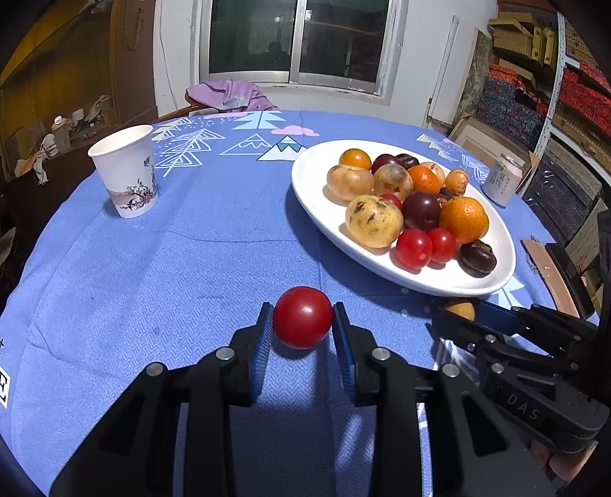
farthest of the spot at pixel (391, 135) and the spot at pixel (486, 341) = the spot at pixel (391, 135)
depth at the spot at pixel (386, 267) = 14 cm
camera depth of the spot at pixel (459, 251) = 20 cm
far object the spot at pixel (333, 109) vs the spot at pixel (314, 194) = the spot at pixel (333, 109)
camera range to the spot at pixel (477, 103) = 104 cm
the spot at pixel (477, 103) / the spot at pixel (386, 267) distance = 181 cm
